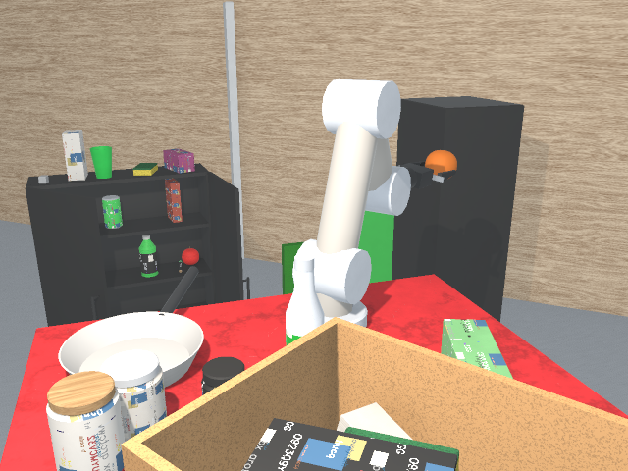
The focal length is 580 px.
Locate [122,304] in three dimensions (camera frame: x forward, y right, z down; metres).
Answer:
(2.513, -0.832, 0.300)

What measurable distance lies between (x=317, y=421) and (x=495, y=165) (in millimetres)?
1701

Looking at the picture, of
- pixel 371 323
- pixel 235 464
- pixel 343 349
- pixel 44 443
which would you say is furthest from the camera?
pixel 371 323

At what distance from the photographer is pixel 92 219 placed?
6.404ft

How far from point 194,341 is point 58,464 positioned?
34.6 centimetres

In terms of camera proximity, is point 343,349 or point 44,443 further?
point 44,443

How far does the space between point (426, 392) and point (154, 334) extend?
63.3 cm

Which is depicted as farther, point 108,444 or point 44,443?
point 44,443

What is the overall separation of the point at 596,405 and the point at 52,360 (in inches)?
35.87

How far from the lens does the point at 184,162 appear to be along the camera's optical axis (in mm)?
2276

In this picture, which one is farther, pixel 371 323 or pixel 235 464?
pixel 371 323

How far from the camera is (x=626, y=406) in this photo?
227.9 cm

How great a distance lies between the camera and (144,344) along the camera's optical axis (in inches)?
42.30

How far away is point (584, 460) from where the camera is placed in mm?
539

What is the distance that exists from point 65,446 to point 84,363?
32.0 cm

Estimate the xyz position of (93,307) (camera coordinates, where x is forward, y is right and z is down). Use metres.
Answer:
(2.031, -0.772, 0.253)

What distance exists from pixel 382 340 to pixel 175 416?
24.6 cm

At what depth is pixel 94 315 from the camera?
2.040 meters

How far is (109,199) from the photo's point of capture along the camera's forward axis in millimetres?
2261

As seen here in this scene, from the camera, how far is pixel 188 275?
1.224 meters

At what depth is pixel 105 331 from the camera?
1076 mm

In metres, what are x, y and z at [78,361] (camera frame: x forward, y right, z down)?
(1.006, -0.408, 0.219)

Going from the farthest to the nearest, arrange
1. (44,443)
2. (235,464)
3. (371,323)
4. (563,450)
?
(371,323) → (44,443) → (235,464) → (563,450)
